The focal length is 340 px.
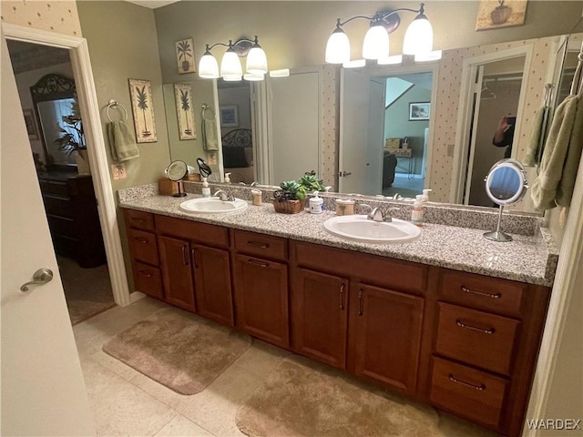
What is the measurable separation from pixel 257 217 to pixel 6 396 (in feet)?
4.56

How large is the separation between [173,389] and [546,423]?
1730mm

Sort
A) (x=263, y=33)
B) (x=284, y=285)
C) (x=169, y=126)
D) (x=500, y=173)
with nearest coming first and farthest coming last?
(x=500, y=173) < (x=284, y=285) < (x=263, y=33) < (x=169, y=126)

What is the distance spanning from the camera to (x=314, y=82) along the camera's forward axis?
2230 mm

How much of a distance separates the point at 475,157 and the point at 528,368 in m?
1.05

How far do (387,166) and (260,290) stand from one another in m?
1.09

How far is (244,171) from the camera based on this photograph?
268 centimetres

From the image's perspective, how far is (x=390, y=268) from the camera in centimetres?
156

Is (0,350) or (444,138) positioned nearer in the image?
(0,350)

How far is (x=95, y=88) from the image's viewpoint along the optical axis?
2.38m

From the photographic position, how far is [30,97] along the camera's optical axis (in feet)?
13.5

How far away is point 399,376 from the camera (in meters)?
1.69

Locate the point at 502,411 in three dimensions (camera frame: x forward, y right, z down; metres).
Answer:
(1.46, 0.92, 0.84)

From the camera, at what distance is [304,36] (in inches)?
85.0

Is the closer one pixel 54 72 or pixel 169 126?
pixel 169 126

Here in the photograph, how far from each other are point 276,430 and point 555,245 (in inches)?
57.8

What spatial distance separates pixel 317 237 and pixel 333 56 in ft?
3.57

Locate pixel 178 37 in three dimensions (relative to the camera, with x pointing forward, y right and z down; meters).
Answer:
(2.65, -0.90, -1.43)

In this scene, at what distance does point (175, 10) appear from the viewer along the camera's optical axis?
2592mm

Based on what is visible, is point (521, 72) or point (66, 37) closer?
point (521, 72)

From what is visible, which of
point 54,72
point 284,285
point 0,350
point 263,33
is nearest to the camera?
point 0,350

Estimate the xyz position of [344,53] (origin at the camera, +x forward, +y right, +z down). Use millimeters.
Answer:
(1974, 314, -973)

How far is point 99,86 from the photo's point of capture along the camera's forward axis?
2.41 m
